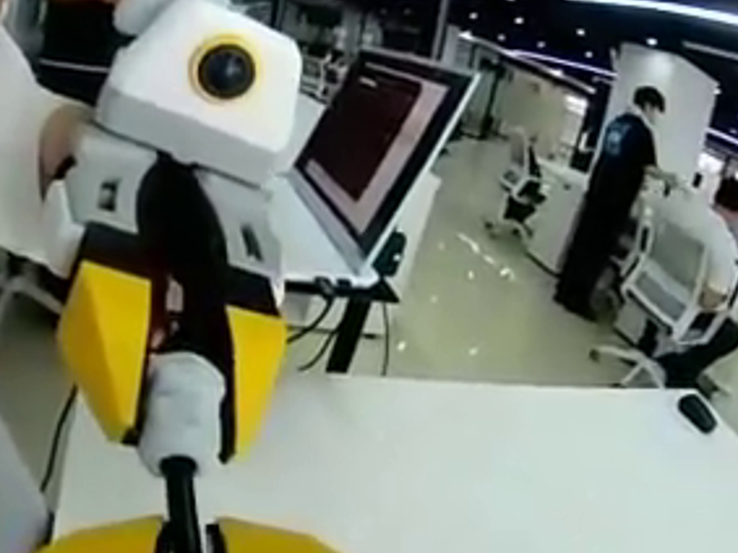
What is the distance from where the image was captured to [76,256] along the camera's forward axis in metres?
0.145

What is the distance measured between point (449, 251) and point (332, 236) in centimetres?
331.1

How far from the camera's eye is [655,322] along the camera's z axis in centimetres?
259.8

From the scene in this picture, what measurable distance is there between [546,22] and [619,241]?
2.998 meters

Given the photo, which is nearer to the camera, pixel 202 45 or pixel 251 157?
pixel 202 45

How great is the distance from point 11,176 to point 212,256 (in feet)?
0.463

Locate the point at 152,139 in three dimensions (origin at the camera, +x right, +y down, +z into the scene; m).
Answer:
(-0.083, -0.055, 0.198)

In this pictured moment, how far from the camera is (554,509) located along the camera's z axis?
57.1cm

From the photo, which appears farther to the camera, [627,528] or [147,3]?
[627,528]

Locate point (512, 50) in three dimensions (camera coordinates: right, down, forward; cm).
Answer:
(165.0, -230.8, 536.1)

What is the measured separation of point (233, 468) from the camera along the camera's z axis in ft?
1.565

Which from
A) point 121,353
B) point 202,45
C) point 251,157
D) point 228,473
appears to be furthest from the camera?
point 228,473

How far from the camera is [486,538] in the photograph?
0.500 m

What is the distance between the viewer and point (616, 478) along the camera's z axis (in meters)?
0.668

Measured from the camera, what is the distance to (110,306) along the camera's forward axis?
13.0 centimetres

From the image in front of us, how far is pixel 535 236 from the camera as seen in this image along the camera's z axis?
434.2 cm

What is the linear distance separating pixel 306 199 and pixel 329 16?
4333 mm

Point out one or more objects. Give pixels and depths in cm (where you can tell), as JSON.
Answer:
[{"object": "cable", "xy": [186, 494]}, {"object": "gland", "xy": [178, 410], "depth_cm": 12.0}]
